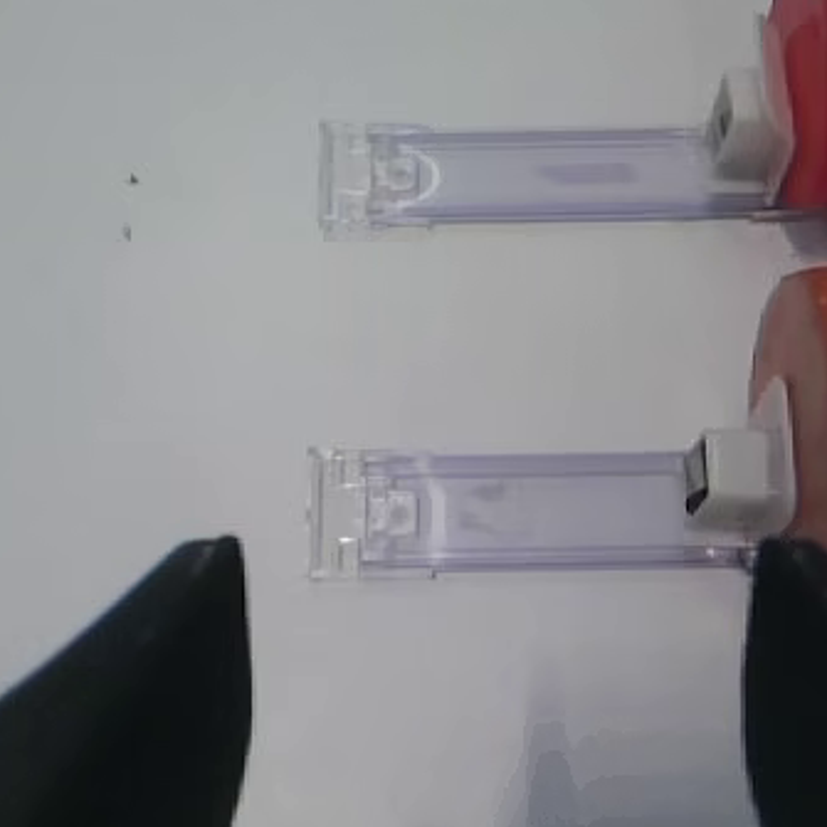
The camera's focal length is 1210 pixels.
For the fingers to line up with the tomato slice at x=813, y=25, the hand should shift 3.6 in right.
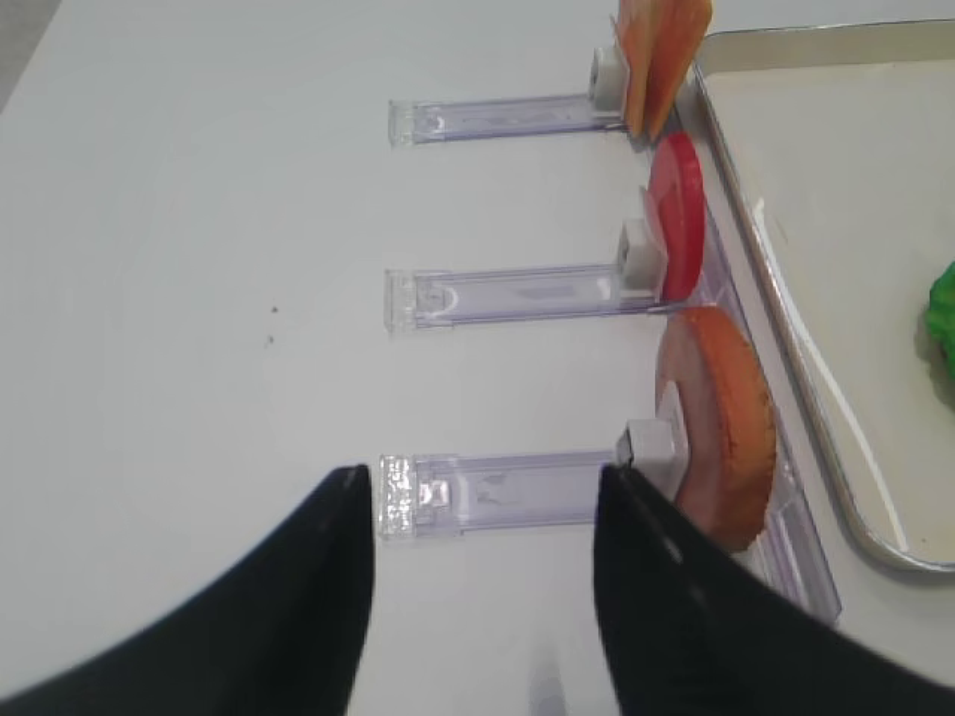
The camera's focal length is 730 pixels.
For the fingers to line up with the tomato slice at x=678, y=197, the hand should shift 3.7 in right.
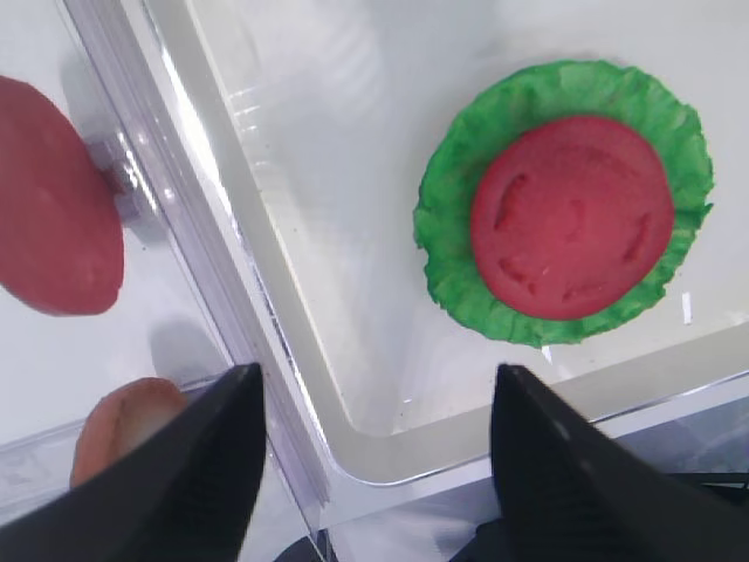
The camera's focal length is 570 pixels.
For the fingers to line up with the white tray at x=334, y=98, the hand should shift 0.6 in left.
